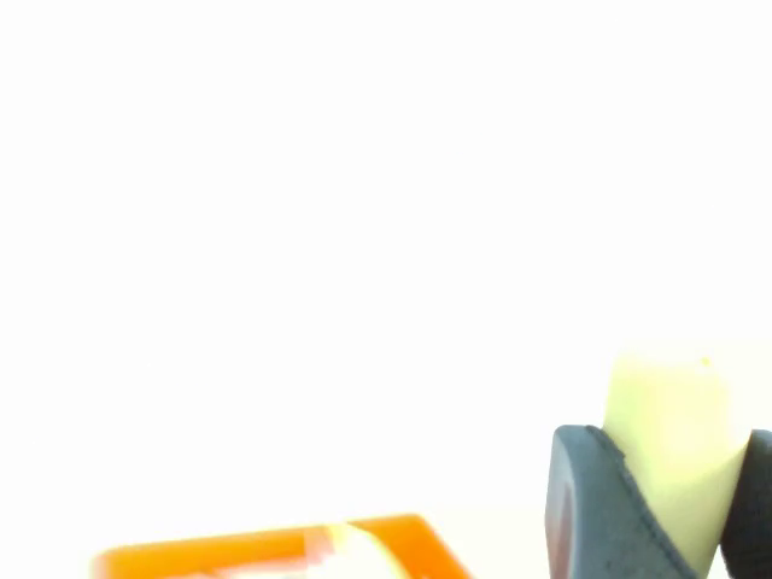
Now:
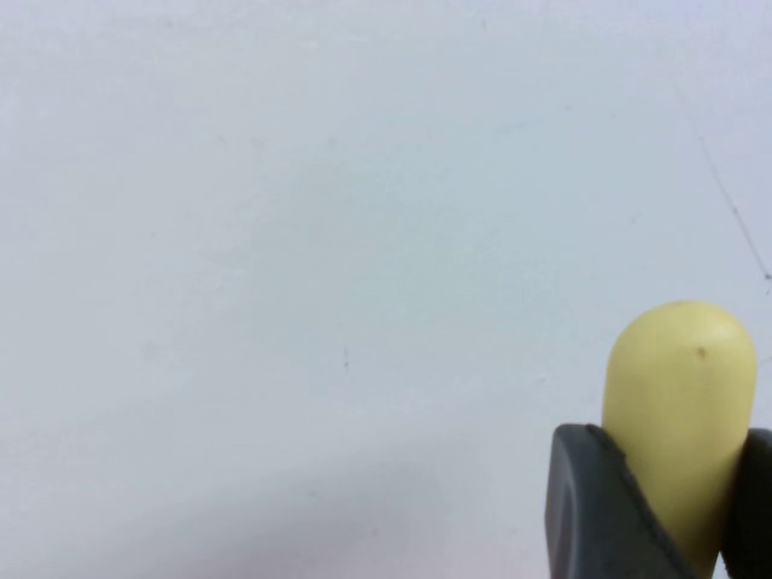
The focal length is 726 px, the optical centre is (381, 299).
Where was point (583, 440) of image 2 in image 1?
on the gripper
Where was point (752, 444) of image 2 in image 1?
on the gripper
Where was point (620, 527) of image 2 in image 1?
on the gripper
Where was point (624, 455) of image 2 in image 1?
on the gripper
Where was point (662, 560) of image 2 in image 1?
on the gripper
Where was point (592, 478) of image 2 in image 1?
on the gripper
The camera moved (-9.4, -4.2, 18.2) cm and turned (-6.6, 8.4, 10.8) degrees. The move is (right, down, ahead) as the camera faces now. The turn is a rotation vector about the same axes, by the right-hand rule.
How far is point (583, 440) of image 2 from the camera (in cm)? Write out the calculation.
Match in image 1: it moves with the camera, so can't triangulate
Estimated depth: about 10.4 cm
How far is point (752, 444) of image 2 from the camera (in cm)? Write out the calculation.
Match in image 1: it moves with the camera, so can't triangulate
Estimated depth: about 10.6 cm
